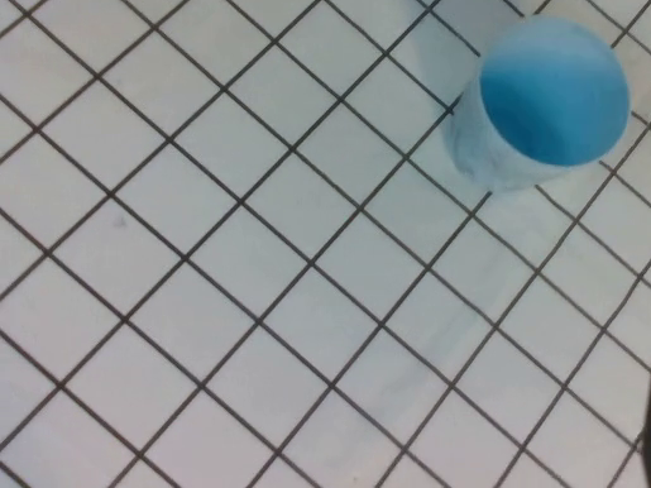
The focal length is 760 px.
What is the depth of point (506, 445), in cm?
40.4
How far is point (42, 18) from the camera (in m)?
0.399
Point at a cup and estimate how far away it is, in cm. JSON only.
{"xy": [544, 111], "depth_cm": 42.5}
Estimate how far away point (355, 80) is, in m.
0.432
